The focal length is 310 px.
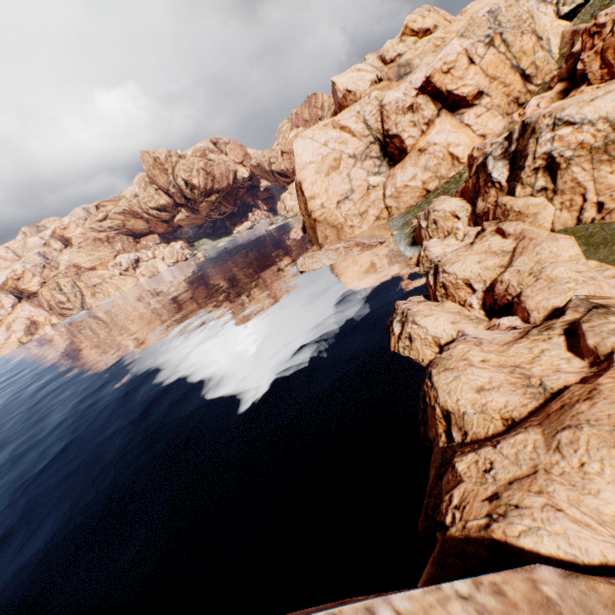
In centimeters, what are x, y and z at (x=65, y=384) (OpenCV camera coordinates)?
(-3551, 1137, 4519)

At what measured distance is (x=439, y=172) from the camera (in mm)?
47312

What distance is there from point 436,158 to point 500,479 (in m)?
51.1

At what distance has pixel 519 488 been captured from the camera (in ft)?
22.0

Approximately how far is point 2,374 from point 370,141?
100 m

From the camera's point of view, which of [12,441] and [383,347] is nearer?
[383,347]

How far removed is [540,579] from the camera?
4.56m

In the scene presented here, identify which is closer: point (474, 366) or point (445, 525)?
point (445, 525)

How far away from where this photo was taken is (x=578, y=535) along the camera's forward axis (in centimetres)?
566

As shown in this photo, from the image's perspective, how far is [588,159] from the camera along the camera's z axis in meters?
19.1

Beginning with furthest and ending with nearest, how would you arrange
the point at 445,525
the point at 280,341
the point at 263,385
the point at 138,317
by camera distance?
the point at 138,317 → the point at 280,341 → the point at 263,385 → the point at 445,525

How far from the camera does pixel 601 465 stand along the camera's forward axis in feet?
20.5

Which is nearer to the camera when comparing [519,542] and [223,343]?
[519,542]

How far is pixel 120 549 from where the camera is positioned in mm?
15648

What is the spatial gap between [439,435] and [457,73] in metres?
59.0

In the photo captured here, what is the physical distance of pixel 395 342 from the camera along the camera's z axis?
20734 mm

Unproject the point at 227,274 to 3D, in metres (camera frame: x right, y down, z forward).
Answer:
(-18.30, -7.56, 70.12)

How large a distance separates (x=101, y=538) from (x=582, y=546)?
70.2ft

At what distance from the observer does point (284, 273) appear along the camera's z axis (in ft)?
165

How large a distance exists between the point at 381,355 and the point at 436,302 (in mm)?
6110

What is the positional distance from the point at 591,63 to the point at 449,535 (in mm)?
55262

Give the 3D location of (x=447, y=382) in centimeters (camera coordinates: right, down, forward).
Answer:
(525, 283, 1155)

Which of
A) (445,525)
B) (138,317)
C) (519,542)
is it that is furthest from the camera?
(138,317)
